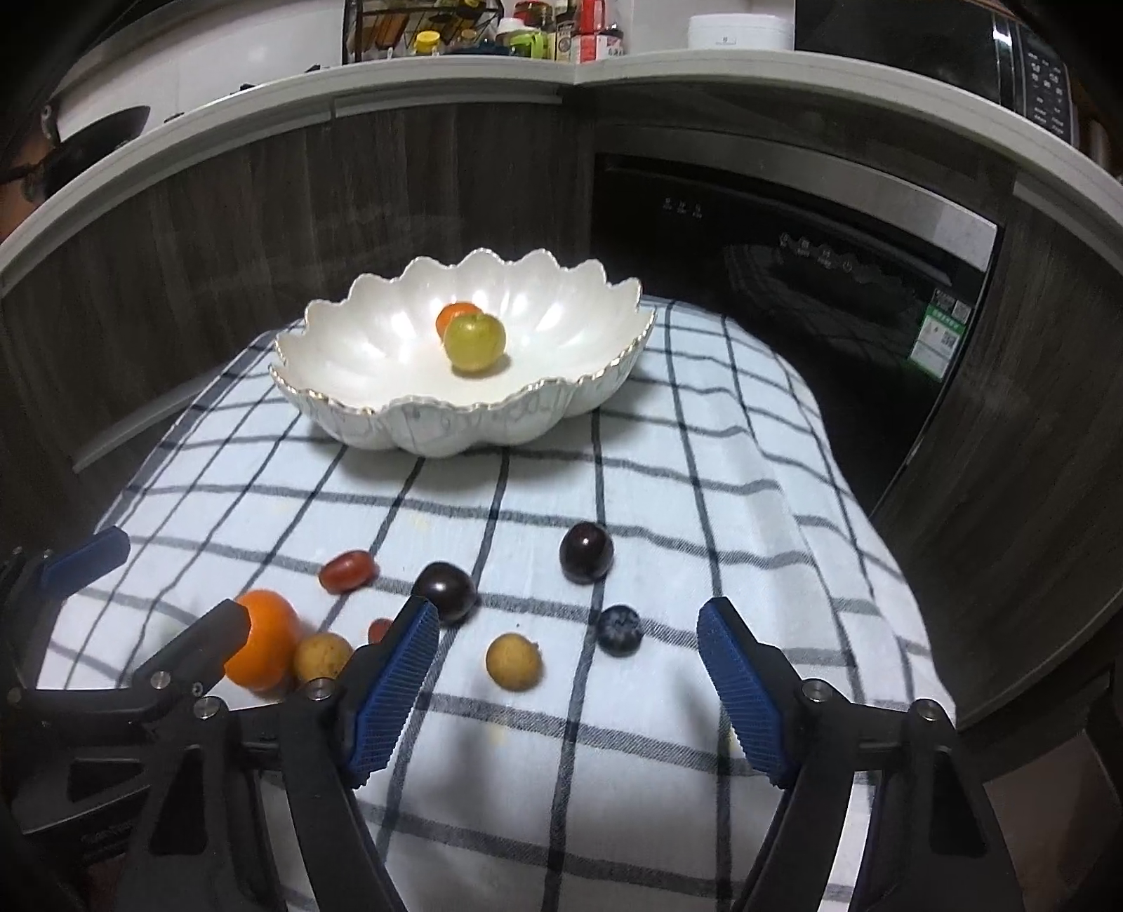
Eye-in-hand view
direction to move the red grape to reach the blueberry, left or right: right
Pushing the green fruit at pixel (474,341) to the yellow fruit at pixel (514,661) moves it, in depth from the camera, closer
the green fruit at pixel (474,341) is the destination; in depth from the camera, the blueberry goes farther
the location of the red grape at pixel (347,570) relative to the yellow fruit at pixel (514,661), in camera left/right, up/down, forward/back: 8.6 cm left, 2.6 cm up and 3.3 cm forward
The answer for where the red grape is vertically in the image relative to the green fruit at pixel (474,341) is down.
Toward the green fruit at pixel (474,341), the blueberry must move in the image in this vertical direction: up.
